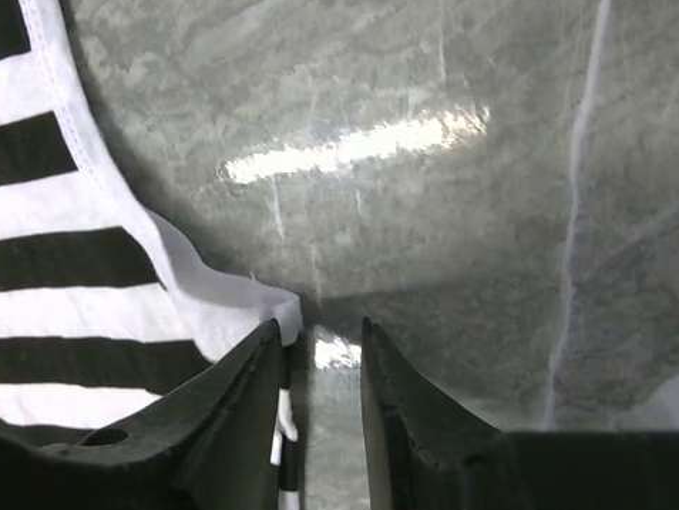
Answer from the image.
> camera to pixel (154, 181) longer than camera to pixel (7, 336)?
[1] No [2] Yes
1
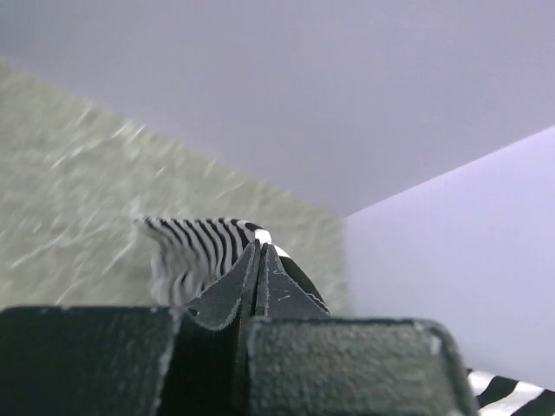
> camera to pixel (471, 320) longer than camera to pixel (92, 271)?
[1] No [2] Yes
2
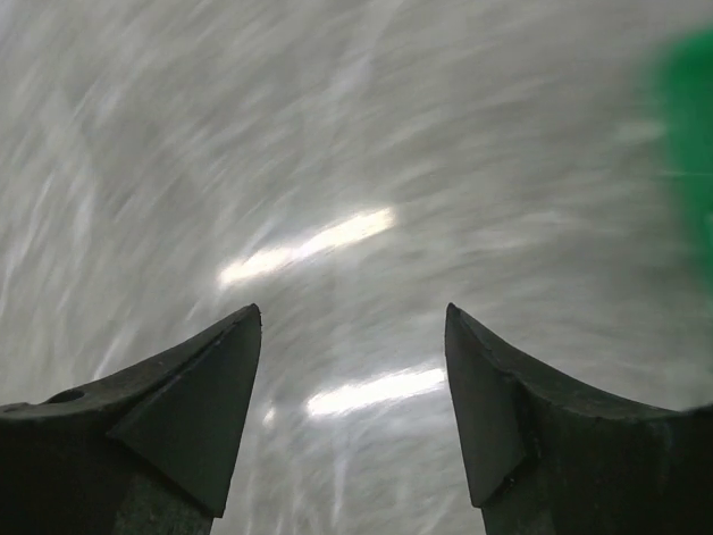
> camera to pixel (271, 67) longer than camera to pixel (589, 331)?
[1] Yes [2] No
1
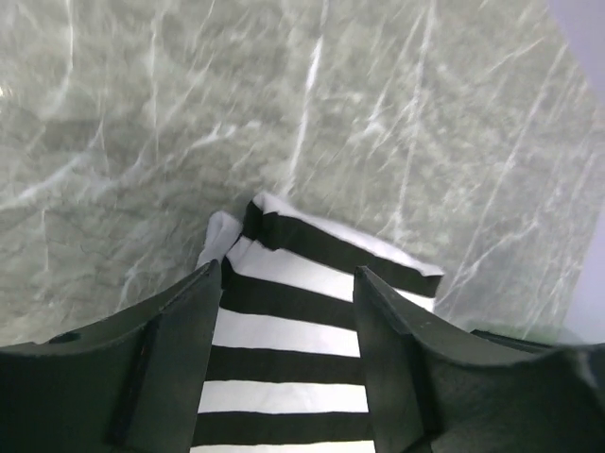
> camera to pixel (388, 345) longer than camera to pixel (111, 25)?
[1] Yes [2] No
2
